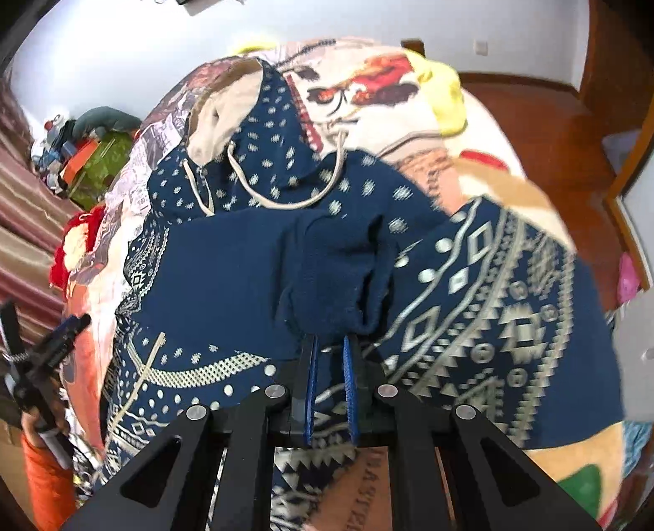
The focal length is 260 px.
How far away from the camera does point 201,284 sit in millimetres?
231

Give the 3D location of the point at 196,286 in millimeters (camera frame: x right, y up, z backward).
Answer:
(-130, -20, -235)

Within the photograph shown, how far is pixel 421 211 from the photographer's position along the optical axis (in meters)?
0.156

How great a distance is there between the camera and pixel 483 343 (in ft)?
0.376

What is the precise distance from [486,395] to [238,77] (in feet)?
1.779

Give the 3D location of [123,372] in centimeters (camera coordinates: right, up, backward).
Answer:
(-25.6, -13.1, -22.7)

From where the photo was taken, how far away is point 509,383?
0.106m

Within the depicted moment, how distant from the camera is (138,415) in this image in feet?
0.563

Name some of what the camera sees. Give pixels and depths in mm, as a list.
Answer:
- beige-lined hood (227, 103): 292 mm
- large navy hoodie (227, 267): 211 mm

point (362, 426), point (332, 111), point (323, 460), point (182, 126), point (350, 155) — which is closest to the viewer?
point (362, 426)

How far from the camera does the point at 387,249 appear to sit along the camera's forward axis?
0.485ft

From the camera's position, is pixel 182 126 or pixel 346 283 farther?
pixel 182 126

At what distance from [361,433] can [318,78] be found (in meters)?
0.442

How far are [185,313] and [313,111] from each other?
290 mm

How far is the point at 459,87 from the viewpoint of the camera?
299mm

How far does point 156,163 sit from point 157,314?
1.389 ft

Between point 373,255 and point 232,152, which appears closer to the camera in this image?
point 373,255

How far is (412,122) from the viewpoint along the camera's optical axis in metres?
0.224
